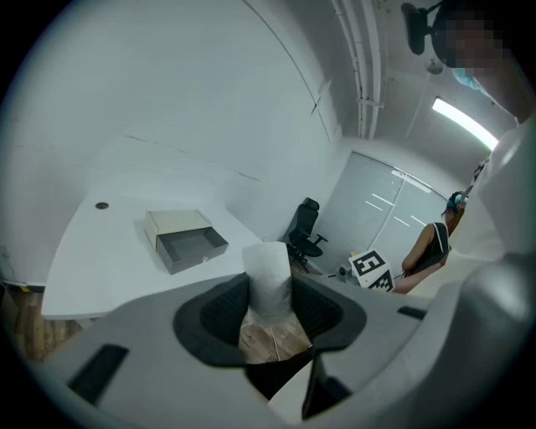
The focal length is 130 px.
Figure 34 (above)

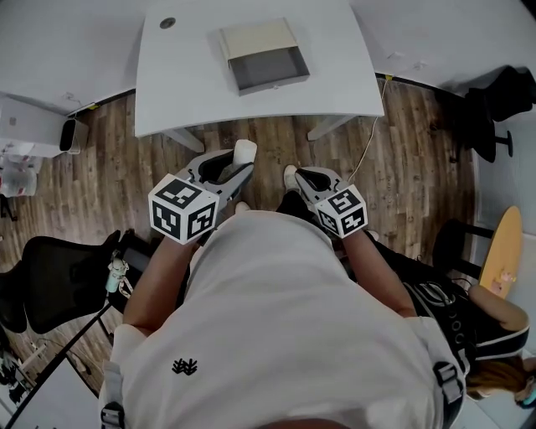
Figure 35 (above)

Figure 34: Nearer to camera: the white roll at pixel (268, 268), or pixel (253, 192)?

The white roll at pixel (268, 268).

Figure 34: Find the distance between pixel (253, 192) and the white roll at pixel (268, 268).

111 centimetres.

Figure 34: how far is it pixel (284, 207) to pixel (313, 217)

86 centimetres.

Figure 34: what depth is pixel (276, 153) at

113 centimetres.

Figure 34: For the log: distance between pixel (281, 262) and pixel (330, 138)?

240 centimetres.

